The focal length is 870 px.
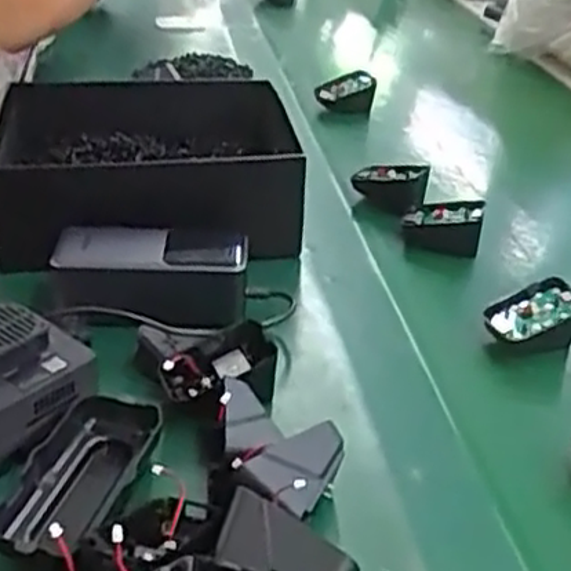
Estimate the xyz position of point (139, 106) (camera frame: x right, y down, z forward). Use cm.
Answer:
(-13.2, -16.2, 78.8)

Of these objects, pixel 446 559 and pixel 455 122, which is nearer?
pixel 446 559

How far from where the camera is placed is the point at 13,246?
0.64 meters

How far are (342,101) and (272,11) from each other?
51.2cm

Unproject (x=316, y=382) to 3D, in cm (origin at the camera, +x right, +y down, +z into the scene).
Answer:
(2.0, 6.1, 55.8)

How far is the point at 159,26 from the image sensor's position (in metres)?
1.26

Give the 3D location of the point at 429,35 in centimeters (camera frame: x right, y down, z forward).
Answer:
(27.4, -47.6, 163.0)

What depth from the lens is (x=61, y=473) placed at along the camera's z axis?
482 mm

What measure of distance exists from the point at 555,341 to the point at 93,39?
779 mm

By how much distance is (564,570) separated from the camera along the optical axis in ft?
1.57

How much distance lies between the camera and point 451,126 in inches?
41.97

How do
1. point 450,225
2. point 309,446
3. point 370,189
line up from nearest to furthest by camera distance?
1. point 309,446
2. point 450,225
3. point 370,189

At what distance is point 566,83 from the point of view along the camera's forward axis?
1.30 m

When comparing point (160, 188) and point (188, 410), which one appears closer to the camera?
point (188, 410)

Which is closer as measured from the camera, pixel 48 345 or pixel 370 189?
pixel 48 345

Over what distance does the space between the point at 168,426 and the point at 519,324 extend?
0.871 ft

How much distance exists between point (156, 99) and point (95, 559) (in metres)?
0.49

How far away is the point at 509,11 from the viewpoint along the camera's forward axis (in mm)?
1304

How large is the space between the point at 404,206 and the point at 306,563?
1.489 ft

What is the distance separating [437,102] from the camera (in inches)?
43.80

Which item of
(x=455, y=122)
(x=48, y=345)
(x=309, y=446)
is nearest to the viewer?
(x=309, y=446)

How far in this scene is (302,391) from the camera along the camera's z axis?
55.6 cm

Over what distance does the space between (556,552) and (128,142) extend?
495mm
